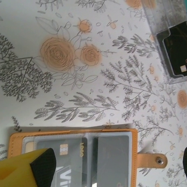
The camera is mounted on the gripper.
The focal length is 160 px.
- How far is the card holder at x=133, y=158 displaced sideways from the gripper fingers?
- Right 2.3 centimetres
- What's the camera's distance to the card holder at x=133, y=158?
- ~22.5 centimetres
